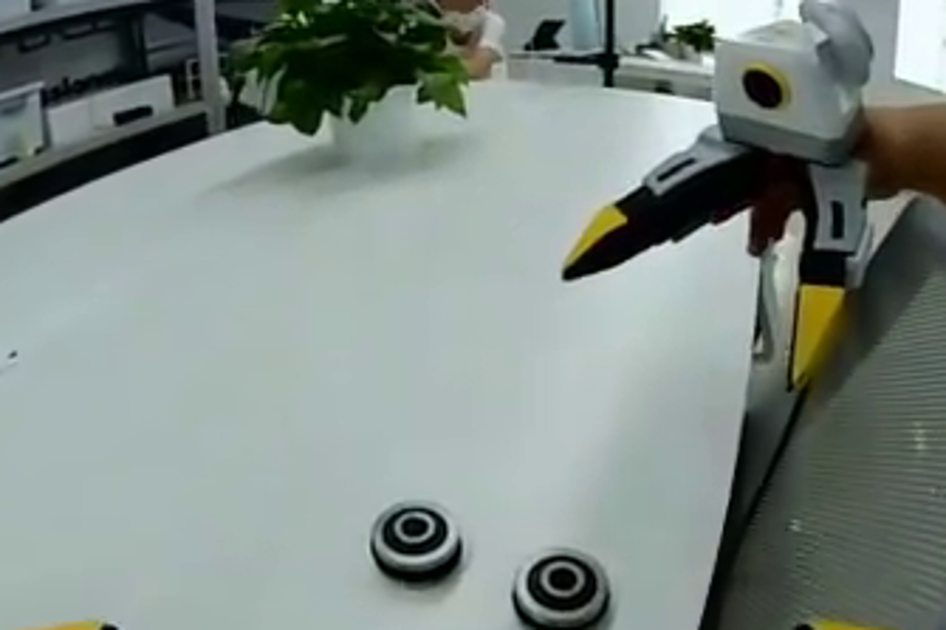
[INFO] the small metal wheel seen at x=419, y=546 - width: 43 mm
